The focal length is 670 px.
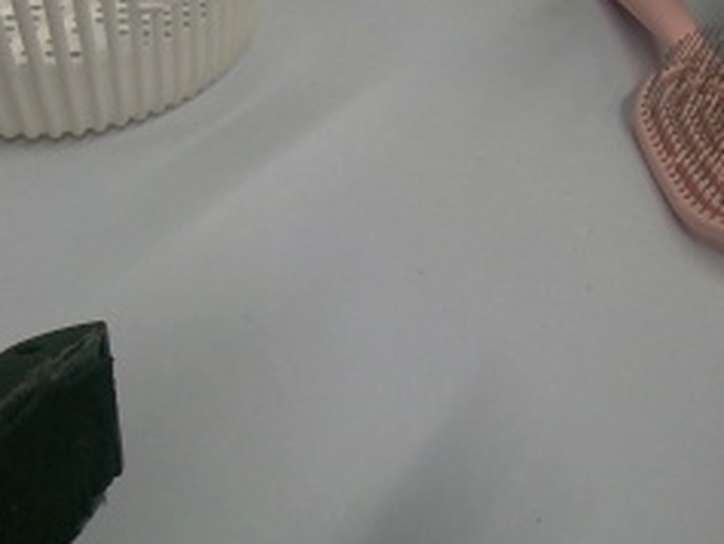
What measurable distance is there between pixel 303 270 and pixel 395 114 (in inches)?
3.78

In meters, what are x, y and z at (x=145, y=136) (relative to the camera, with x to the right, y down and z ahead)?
(-0.079, -0.049, 0.246)

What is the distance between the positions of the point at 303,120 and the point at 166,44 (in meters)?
0.060

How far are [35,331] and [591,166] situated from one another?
0.704 feet

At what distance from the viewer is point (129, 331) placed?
0.625ft

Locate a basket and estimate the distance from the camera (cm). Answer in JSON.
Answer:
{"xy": [22, 29], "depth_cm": 20.0}

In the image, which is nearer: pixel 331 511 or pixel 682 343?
pixel 331 511

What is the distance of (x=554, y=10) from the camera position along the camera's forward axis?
1.189 feet

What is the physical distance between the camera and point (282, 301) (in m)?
0.205

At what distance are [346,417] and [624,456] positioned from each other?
8.1cm

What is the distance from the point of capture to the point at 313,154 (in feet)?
0.833

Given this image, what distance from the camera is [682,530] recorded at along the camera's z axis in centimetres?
17.3

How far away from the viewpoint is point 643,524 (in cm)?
17.3

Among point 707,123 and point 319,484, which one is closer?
point 319,484

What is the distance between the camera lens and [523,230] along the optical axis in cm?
24.3

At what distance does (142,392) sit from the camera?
0.178 m

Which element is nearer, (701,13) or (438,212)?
(438,212)

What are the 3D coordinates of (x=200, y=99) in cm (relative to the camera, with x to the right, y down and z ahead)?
(-6.3, -6.7, 26.4)
